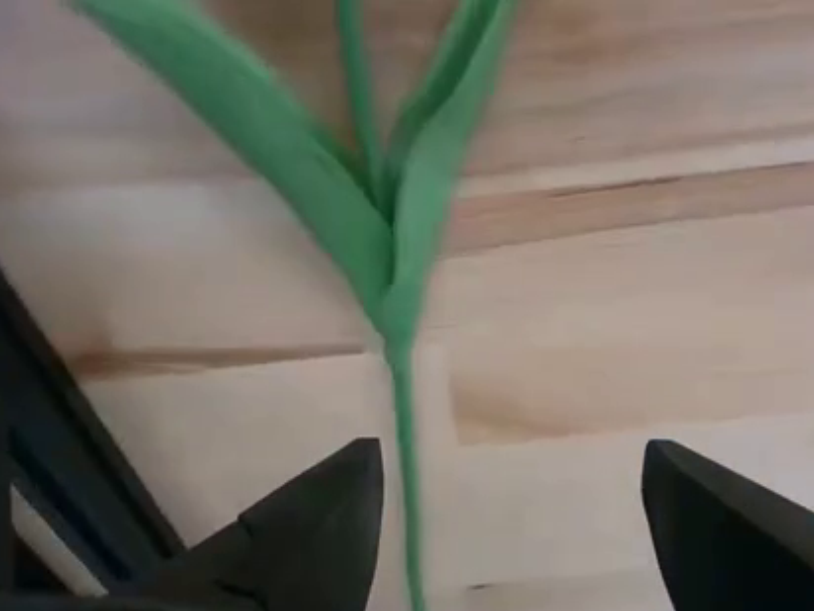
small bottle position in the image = Not found
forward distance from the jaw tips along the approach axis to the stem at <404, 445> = 0.11 m
